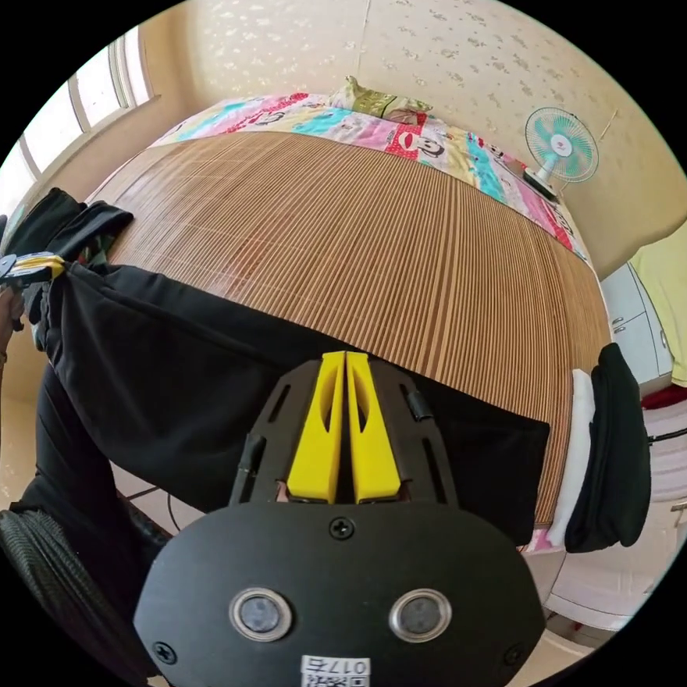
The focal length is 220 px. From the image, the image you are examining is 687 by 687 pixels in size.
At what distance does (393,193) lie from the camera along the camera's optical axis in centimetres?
45.3

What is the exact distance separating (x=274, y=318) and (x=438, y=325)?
10.13 inches

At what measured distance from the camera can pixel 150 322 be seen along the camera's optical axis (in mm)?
273

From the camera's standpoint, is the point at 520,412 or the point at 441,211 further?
the point at 441,211

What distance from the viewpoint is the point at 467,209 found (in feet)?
1.55

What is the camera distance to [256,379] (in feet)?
0.90

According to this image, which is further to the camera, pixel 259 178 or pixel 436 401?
pixel 259 178

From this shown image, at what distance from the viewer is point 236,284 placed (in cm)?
32.5

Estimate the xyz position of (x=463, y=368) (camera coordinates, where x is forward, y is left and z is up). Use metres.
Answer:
(0.316, -0.191, -0.038)

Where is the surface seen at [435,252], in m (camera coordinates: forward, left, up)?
(0.396, -0.182, 0.183)

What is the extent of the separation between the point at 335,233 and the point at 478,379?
0.36 meters

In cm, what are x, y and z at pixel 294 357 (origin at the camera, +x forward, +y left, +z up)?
(29.3, 6.7, -1.9)

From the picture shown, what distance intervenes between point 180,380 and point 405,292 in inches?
14.73

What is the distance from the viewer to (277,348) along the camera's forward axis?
11.60 inches

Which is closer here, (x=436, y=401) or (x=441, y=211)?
(x=436, y=401)

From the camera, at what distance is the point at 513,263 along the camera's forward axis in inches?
16.70

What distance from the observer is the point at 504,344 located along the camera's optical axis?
0.34 m

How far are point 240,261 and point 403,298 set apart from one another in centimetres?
28.4

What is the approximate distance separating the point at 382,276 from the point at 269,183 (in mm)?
371

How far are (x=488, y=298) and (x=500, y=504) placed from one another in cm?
37.1

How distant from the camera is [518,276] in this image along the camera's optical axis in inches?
16.13
